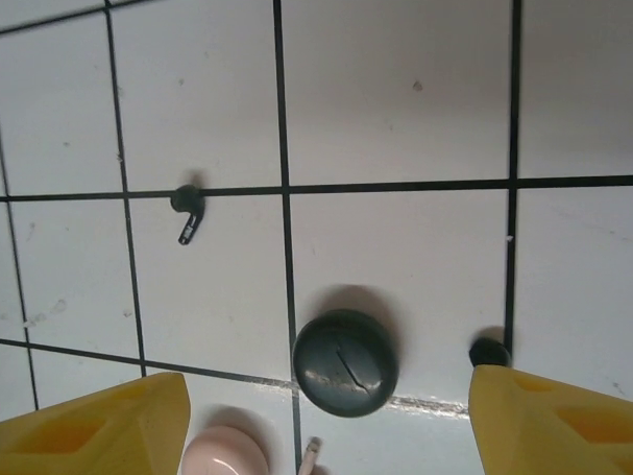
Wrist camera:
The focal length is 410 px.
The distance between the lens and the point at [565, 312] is 164 mm.
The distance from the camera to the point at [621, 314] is 157 mm.
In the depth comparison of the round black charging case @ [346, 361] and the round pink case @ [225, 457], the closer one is the round black charging case.
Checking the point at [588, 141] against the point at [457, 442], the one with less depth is the point at [588, 141].
